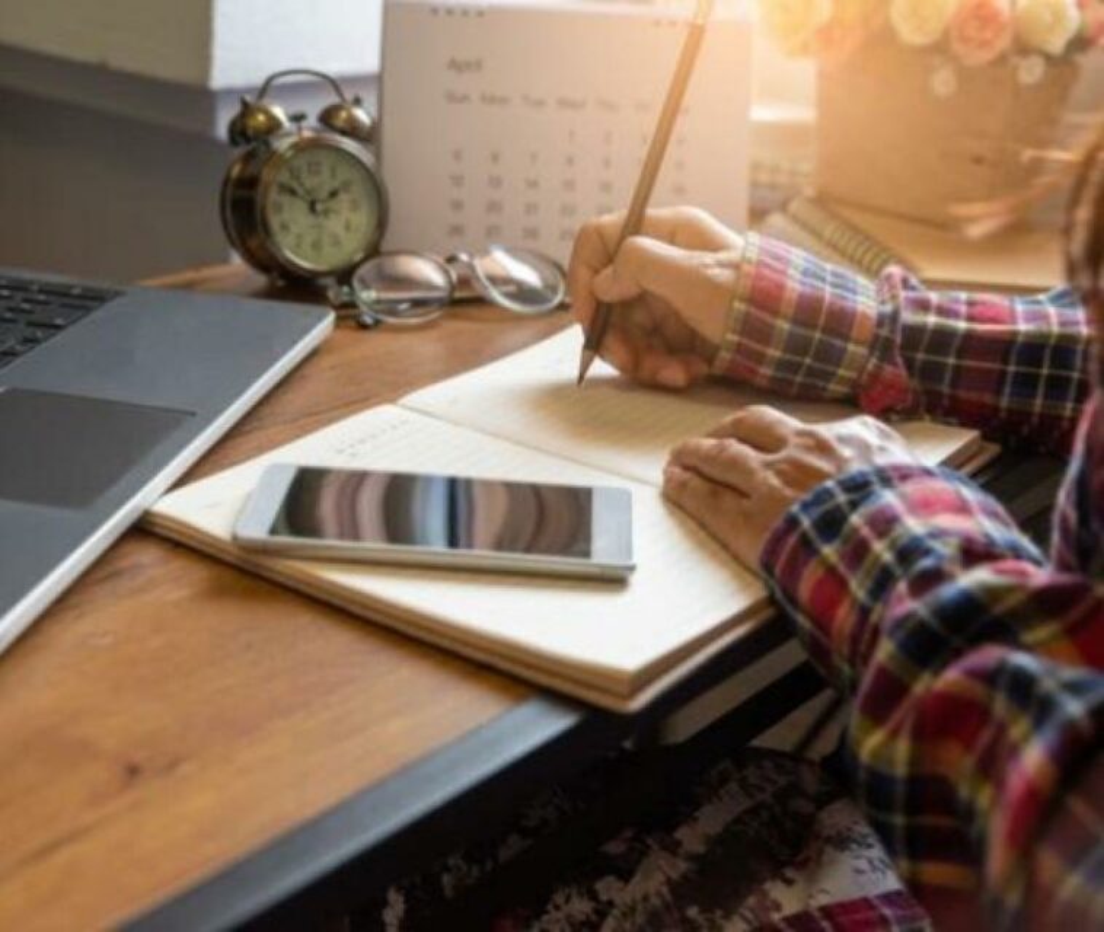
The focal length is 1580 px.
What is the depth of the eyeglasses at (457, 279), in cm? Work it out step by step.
Opposite edges: (330, 292), (566, 279)
Actual size ~ 16.6 cm
Size in pixels = sqrt((566 - 330)**2 + (292 - 279)**2) = 236 px
Depth = focal length * actual size / size in pixels = 1580 * 16.6 / 236 = 111.1 cm
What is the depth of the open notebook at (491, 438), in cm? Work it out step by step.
Opposite edges: (147, 516), (762, 615)
Actual size ~ 29.5 cm
Size in pixels = sqrt((762 - 147)**2 + (615 - 516)**2) = 623 px
Depth = focal length * actual size / size in pixels = 1580 * 29.5 / 623 = 74.8 cm
